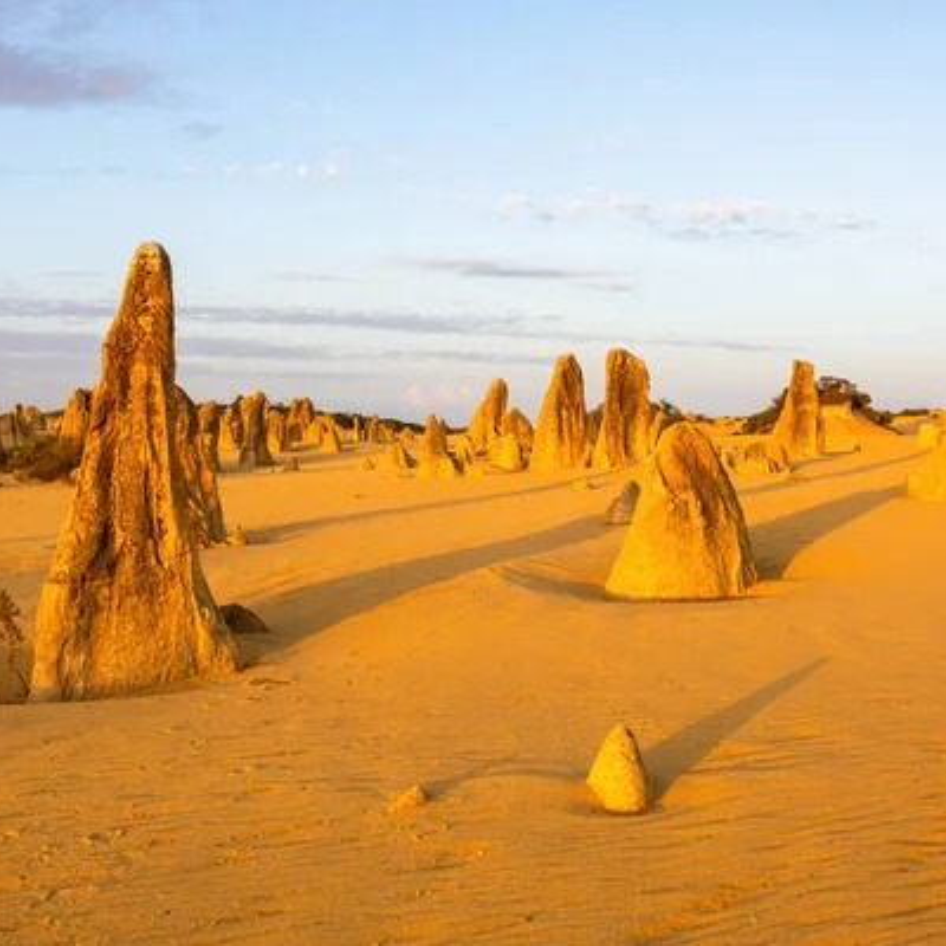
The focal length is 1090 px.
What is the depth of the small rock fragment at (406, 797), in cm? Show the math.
Edge pixels: (387, 812), (428, 790)
Real size ≈ 24.2 cm
Apparent size = sqrt((428 - 387)^2 + (812 - 790)^2) = 47 px
Depth = focal length * real size / apparent size = 1090 * 24.2 / 47 = 561.2 cm
